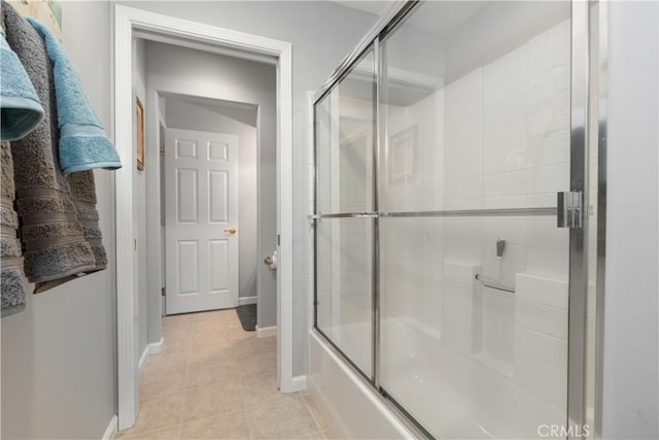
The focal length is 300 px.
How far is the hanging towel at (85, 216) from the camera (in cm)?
77.5
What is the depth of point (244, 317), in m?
3.029
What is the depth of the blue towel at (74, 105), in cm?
67.0
